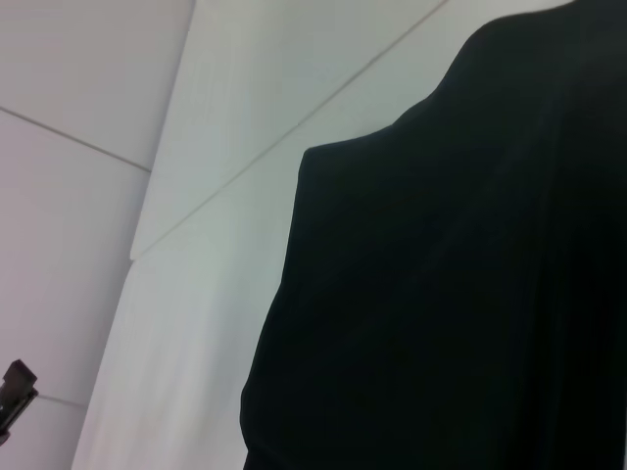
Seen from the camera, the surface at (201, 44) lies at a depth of 1017mm.
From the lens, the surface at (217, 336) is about 534mm away.
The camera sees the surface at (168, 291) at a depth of 700mm.
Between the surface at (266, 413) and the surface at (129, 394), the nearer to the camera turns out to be the surface at (266, 413).
